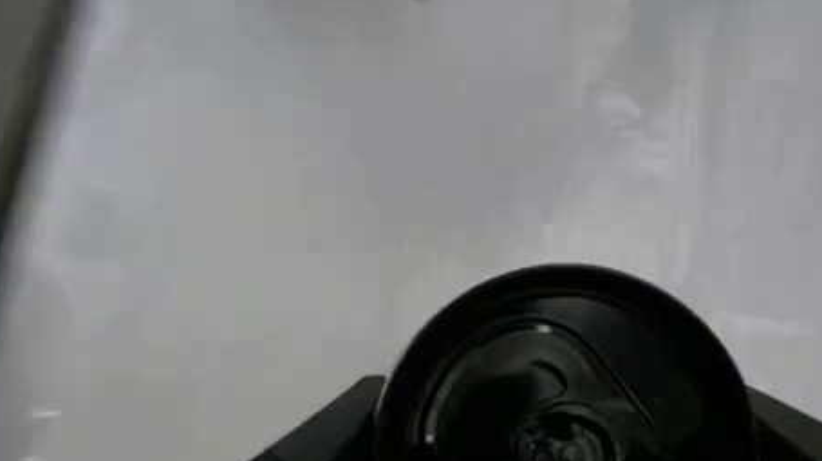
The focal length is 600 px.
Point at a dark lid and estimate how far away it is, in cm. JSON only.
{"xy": [564, 443], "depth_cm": 9.2}
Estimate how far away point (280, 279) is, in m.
0.31
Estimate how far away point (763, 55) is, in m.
0.33
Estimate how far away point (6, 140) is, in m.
0.32
